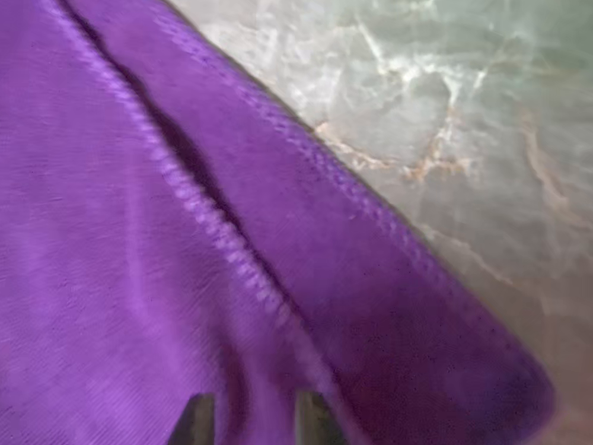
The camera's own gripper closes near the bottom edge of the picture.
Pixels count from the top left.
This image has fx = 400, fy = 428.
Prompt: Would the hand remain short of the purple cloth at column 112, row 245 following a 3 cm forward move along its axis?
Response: yes

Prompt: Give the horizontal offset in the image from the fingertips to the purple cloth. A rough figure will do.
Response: left by 5 cm

